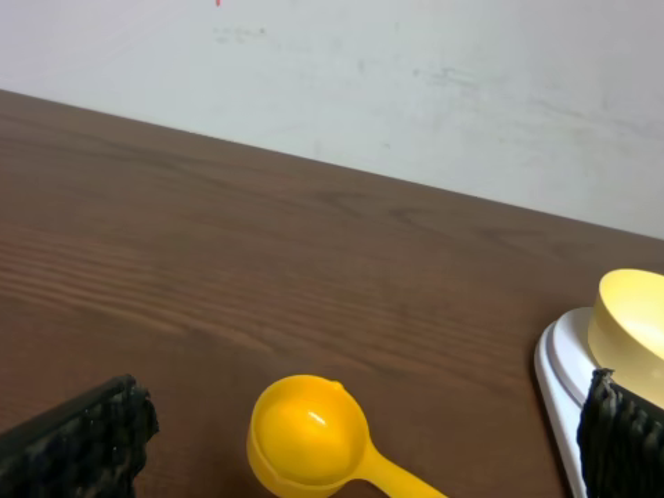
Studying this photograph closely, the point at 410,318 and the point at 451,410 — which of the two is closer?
the point at 451,410

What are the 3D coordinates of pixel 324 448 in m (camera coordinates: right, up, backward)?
(-0.004, -0.108, -0.244)

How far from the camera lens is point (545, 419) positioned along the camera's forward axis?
0.30 meters

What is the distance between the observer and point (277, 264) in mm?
404

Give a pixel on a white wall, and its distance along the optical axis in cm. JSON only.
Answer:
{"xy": [479, 83], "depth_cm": 53.3}

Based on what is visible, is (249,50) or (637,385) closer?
(637,385)

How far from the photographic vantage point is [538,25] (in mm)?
492

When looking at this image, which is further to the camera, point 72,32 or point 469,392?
point 72,32

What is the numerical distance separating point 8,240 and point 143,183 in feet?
0.46

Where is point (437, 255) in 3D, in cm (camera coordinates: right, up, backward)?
(11.2, -0.7, -46.6)

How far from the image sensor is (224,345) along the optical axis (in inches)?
12.49

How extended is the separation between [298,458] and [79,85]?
1.876ft

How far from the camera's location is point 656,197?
1.901 feet

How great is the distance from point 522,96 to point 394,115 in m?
0.16

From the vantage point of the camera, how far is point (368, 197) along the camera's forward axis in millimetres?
550

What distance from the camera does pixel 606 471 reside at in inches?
3.36

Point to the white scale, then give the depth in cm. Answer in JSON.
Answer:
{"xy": [559, 394], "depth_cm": 29.7}

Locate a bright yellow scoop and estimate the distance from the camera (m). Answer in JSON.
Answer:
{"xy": [318, 441], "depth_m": 0.246}

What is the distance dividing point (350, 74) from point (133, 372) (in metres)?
0.42

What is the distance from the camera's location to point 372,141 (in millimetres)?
589
